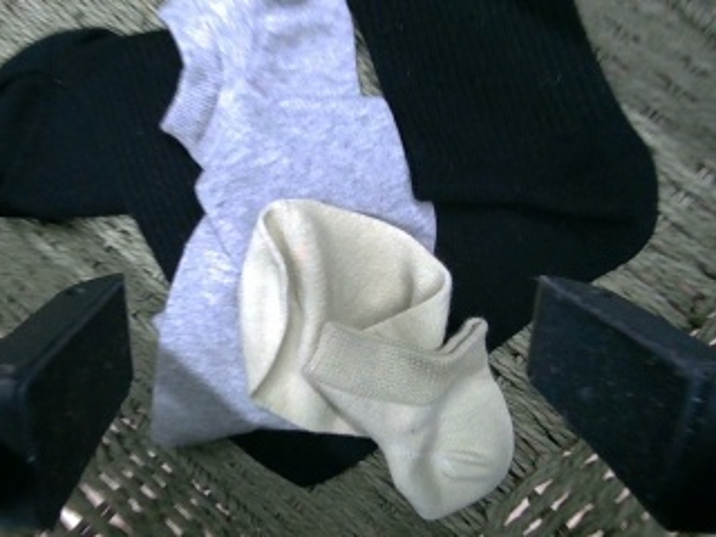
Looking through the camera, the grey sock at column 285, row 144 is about 17cm away.
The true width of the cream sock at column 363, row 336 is 7cm.
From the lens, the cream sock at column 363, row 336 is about 15cm away.
